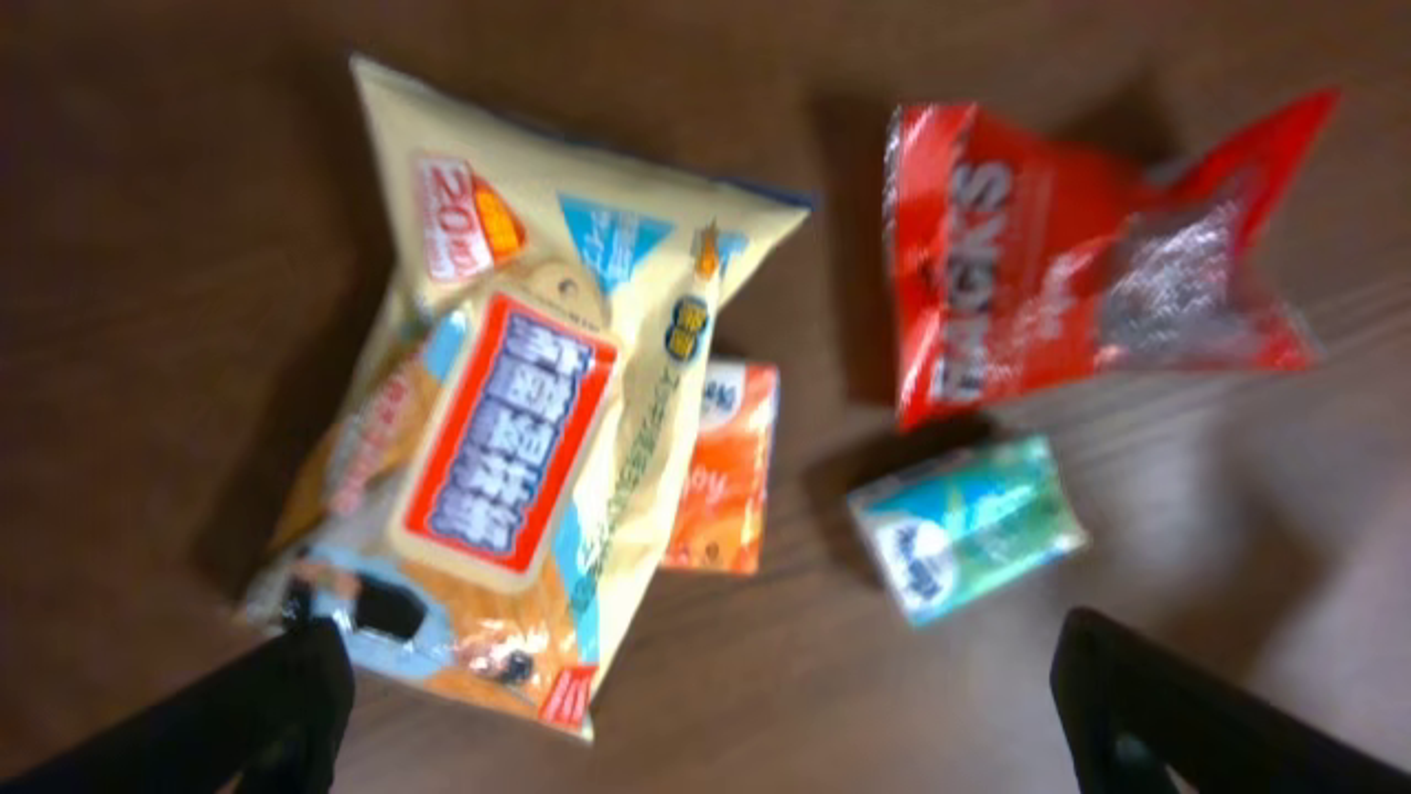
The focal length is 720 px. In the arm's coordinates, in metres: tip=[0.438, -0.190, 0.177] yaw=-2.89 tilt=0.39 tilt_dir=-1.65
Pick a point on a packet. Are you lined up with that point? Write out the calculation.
Packet: at (472, 537)
Spot straight below the gripper: (648, 465)
Error right in the image ~ -0.056 m
Error up in the image ~ -0.024 m
Image right, in the arm's axes = (cos(yaw), sin(yaw)) = (cos(-2.89), sin(-2.89)) = (-0.969, -0.249)
Image up, in the arm's axes = (-sin(yaw), cos(yaw)) = (0.249, -0.969)
Move = error right * image right + error up * image up = -0.056 * (-0.969, -0.249) + (-0.024) * (0.249, -0.969) = (0.048, 0.037) m
New position = tip + move = (0.438, -0.190) + (0.048, 0.037) = (0.486, -0.153) m
Distance to move = sqrt(0.048**2 + 0.037**2) = 0.061 m
Lined up (within 0.02 m)? 0.061 >= 0.02, so no
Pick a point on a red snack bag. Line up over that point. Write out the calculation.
Red snack bag: at (1074, 274)
Spot straight below the gripper: (648, 465)
Error right in the image ~ 0.143 m
Error up in the image ~ 0.063 m
Image right, in the arm's axes = (cos(yaw), sin(yaw)) = (cos(-2.89), sin(-2.89)) = (-0.969, -0.249)
Image up, in the arm's axes = (-sin(yaw), cos(yaw)) = (0.249, -0.969)
Move = error right * image right + error up * image up = 0.143 * (-0.969, -0.249) + 0.063 * (0.249, -0.969) = (-0.123, -0.097) m
New position = tip + move = (0.438, -0.190) + (-0.123, -0.097) = (0.315, -0.287) m
Distance to move = sqrt((-0.123)**2 + (-0.097)**2) = 0.157 m
Already lined up (within 0.02 m)? 0.157 >= 0.02, so no
